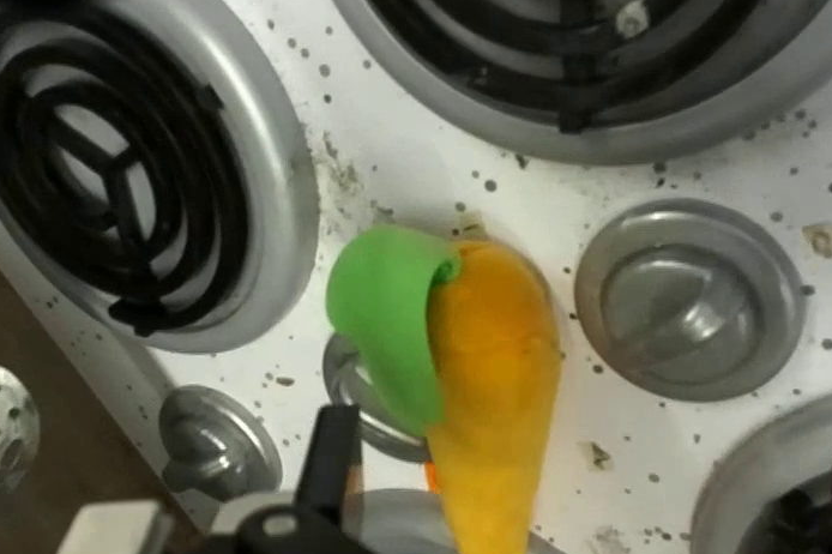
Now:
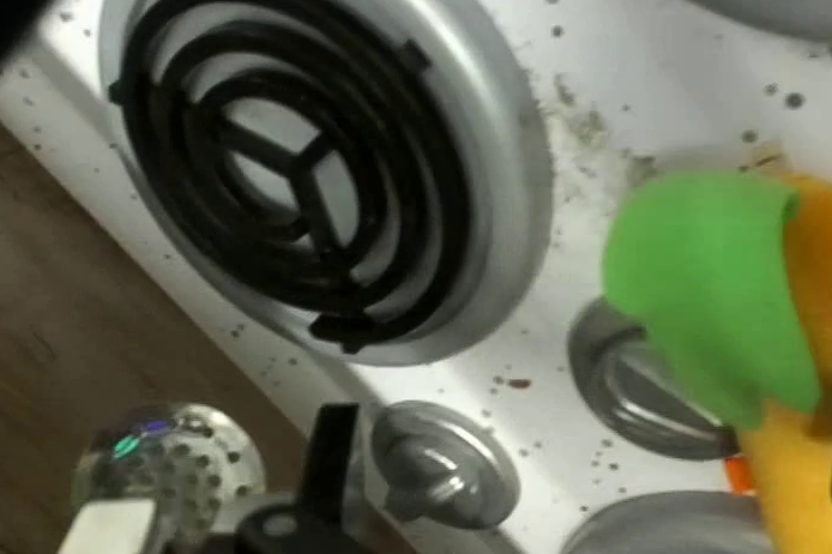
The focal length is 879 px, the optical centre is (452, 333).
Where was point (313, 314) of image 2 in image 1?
[114, 297]
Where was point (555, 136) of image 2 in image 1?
[322, 180]
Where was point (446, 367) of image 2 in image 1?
[227, 359]
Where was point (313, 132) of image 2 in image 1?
[124, 143]
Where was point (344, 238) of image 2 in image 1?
[145, 234]
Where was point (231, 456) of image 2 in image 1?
[13, 411]
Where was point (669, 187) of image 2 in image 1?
[373, 237]
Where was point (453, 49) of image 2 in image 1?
[243, 98]
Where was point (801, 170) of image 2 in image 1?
[492, 239]
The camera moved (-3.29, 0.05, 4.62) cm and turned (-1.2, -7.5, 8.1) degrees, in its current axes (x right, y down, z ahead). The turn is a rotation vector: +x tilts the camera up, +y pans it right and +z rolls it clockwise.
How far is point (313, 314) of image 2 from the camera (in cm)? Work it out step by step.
Match in image 1: (114, 297)
Lens distortion: small
With the camera's turn undone = (114, 297) rotated by (1.2, 7.5, -8.1) degrees = (237, 319)
Shift in x = 237 - 313 = -76 px
Pixels from centre = 237 - 452 = -215 px
Depth = (focal length * move right - pixels from centre * move ahead) / shift = (879 * (-3.29) - (-215) * 4.62) / (-76) = (-2891.91 - (-993.3)) / (-76) = -1898.61 / (-76) = 25.0 cm
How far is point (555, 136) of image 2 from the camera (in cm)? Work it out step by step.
Match in image 1: (322, 180)
Lens distortion: small
With the camera's turn undone = (322, 180) rotated by (1.2, 7.5, -8.1) degrees = (416, 175)
Shift in x = 416 - 555 = -139 px
Pixels from centre = 416 - 452 = -36 px
Depth = (focal length * move right - pixels from centre * move ahead) / shift = (879 * (-3.29) - (-36) * 4.62) / (-139) = (-2891.91 - (-166.32)) / (-139) = -2725.59 / (-139) = 19.6 cm
